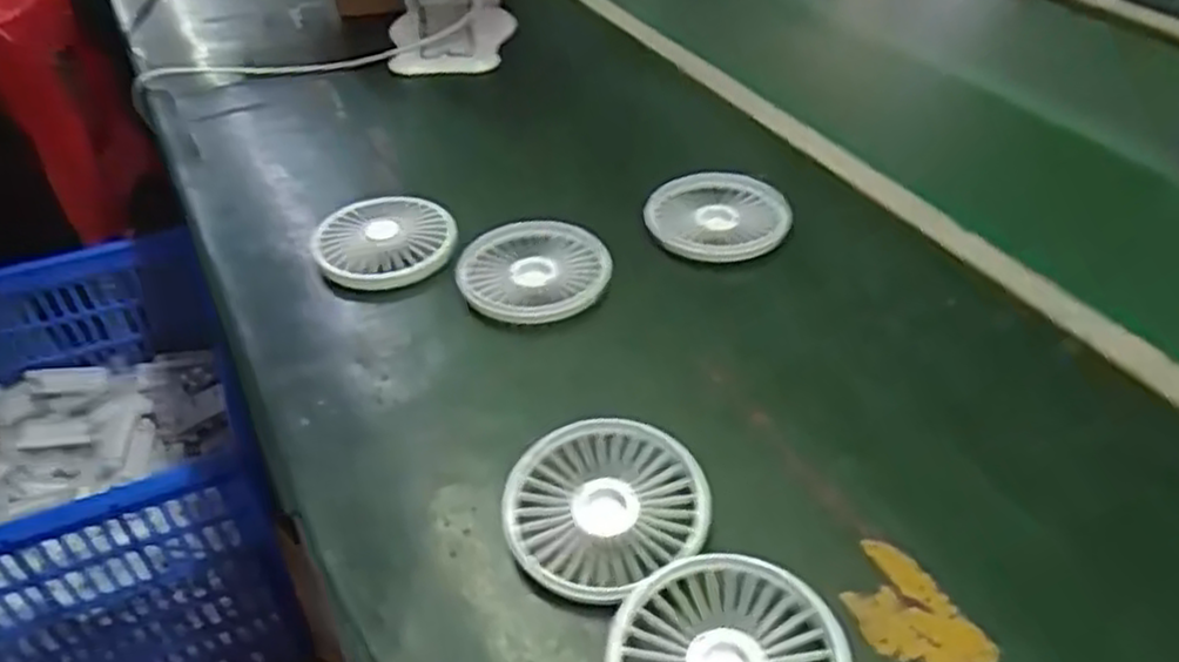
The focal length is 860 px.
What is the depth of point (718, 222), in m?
0.548
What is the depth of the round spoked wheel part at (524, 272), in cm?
52.2
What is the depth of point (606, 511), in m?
0.378
